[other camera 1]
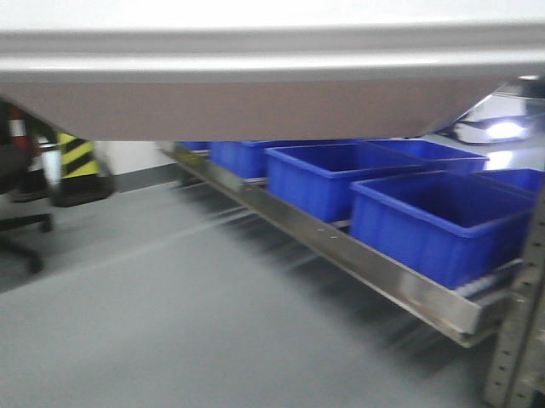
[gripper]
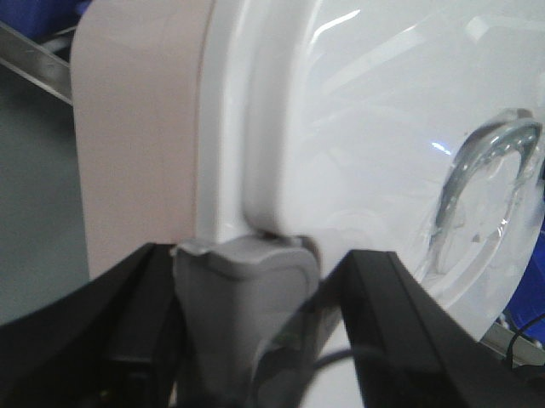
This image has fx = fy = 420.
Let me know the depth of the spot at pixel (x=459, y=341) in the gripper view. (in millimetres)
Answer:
It's about 74 mm away.
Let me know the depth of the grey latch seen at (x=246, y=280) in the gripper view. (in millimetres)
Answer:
The camera is 90 mm from the grey latch seen at (x=246, y=280) in the gripper view.
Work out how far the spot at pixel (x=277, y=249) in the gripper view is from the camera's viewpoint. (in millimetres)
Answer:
98 mm, roughly.
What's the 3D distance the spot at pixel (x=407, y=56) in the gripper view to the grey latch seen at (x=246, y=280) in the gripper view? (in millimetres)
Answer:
Around 77 mm.
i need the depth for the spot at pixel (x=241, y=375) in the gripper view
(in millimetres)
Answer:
Around 101 mm.
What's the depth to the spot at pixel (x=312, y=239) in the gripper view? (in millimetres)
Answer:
The camera is 109 mm from the spot at pixel (x=312, y=239) in the gripper view.
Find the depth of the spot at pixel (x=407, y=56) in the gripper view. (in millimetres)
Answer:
The camera is 118 mm from the spot at pixel (x=407, y=56) in the gripper view.
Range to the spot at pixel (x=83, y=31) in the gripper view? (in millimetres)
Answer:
Approximately 111 mm.
